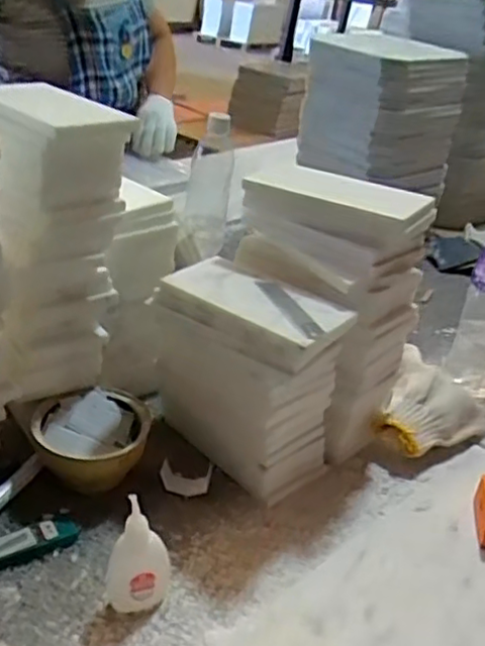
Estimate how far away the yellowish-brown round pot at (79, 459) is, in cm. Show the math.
Edges: (28, 434), (149, 434)
True size ≈ 10.6 cm
Size in the image = 149 - 28 = 121 px
Focal length ≈ 670 px
Distance = focal length × true size / size in the image = 670 × 10.6 / 121 = 58.7 cm
